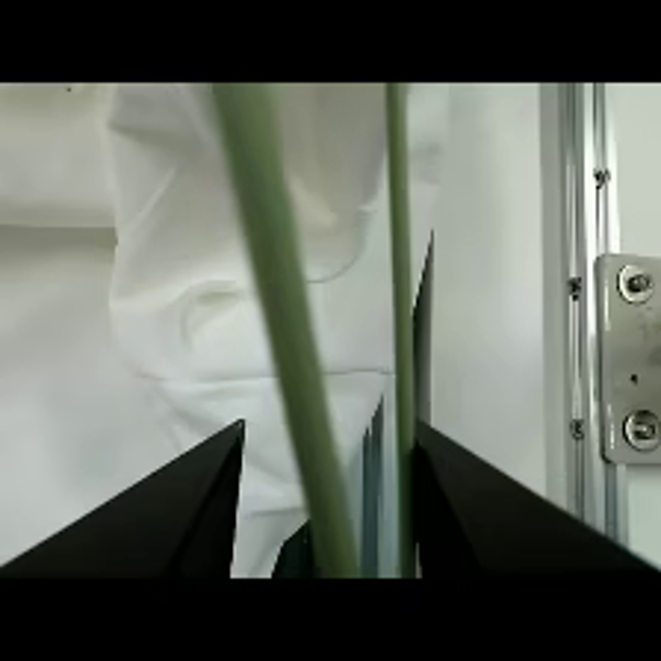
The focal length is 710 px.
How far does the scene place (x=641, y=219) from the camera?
1.159 ft

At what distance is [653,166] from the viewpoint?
360 mm

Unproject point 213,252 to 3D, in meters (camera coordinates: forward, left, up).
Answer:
(0.282, 0.037, 0.036)

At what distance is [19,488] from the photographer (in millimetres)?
271

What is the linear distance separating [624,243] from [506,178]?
6.6cm

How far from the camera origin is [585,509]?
329 mm

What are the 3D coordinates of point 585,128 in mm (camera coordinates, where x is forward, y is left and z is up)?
(347, -136, 104)

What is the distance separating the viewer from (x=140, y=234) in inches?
10.91

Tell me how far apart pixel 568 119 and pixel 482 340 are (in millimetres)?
120

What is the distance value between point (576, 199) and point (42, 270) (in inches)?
9.74

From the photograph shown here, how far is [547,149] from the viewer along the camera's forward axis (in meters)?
0.350

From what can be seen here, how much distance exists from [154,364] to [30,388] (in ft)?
0.160

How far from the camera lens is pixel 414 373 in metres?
0.321

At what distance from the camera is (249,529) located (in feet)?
0.943

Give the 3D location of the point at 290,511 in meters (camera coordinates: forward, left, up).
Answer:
(0.291, 0.007, -0.070)

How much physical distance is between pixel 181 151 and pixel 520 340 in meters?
0.179

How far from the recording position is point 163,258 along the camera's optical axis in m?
0.280

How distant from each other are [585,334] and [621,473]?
0.217ft
